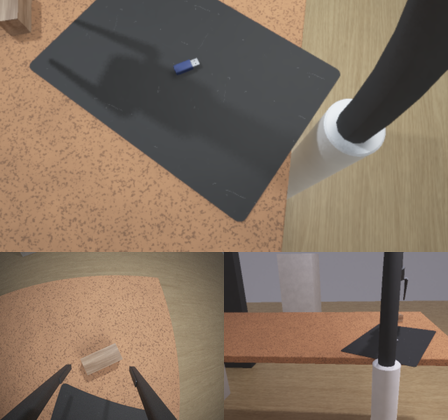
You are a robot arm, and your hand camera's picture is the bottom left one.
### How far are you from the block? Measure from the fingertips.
8.6 cm

